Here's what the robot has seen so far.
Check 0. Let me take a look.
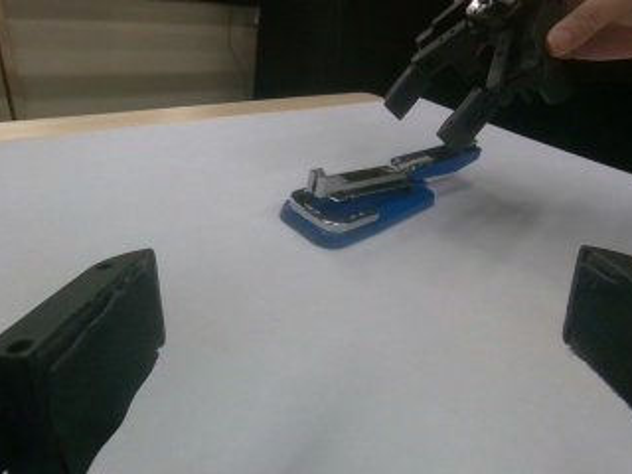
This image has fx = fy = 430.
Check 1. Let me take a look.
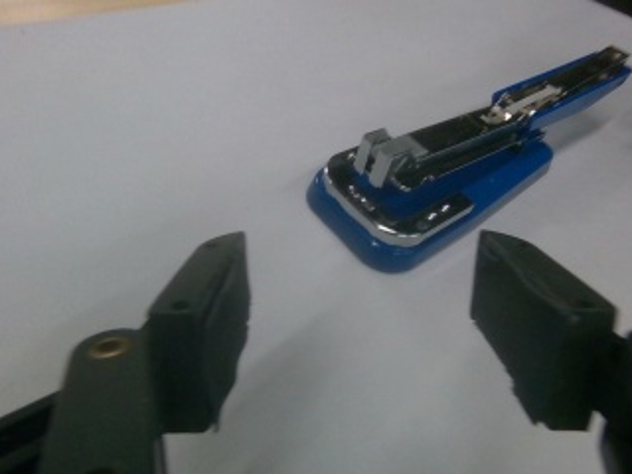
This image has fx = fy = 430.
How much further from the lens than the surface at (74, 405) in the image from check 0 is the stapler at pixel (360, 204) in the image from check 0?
241 mm

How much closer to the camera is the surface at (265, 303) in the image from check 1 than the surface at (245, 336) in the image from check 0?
56 mm

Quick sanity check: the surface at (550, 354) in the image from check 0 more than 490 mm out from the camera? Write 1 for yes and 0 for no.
0

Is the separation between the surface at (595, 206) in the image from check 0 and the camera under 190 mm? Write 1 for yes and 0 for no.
0

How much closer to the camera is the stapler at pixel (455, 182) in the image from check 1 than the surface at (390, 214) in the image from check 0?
132 mm

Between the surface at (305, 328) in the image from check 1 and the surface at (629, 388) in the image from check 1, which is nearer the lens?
the surface at (629, 388) in the image from check 1

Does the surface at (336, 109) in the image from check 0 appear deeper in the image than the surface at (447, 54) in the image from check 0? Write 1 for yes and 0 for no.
1

